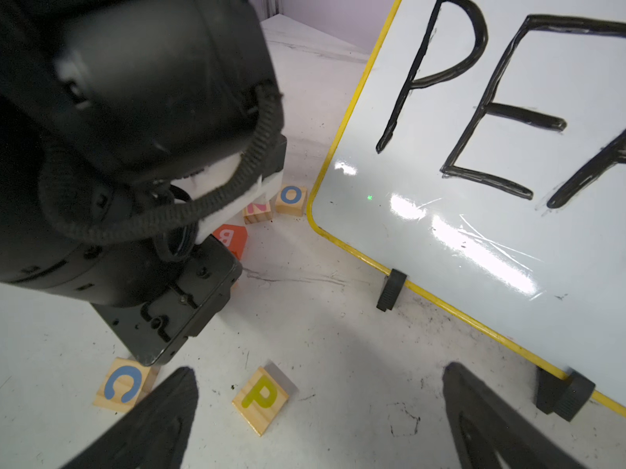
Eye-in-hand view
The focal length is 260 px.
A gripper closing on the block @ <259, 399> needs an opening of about 2.9 cm.
